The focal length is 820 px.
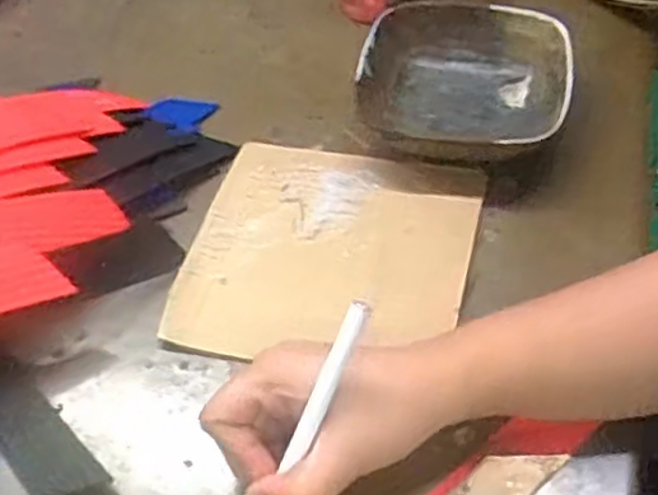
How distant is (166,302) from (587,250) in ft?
0.798

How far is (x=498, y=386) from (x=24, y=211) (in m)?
0.272

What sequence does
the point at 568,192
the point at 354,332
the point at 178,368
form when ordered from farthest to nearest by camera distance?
the point at 568,192
the point at 178,368
the point at 354,332

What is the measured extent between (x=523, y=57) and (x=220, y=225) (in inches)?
9.12

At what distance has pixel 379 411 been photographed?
352 mm

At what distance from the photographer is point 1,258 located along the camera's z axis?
43.3cm

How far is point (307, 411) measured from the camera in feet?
1.136

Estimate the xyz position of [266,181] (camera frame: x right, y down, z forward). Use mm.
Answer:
(-38, -41, 511)

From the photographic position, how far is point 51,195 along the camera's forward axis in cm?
46.9

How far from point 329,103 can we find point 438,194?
0.379 ft

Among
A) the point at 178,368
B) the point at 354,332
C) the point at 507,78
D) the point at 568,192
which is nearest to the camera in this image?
the point at 354,332

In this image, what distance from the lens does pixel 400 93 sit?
53.7 centimetres

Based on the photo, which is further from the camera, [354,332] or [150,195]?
[150,195]

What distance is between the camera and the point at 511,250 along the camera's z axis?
1.551ft

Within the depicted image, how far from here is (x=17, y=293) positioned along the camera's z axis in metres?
0.427

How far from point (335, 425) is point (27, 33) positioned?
0.457 metres

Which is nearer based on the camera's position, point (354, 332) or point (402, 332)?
point (354, 332)

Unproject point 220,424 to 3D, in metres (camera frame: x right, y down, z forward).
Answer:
(-0.047, 0.077, 0.354)

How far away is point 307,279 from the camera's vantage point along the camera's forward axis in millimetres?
466

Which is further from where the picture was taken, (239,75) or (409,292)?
(239,75)

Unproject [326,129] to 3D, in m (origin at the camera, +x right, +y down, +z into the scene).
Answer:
(-0.002, -0.078, 0.550)

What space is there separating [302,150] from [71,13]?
259 mm

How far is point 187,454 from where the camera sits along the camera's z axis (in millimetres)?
408
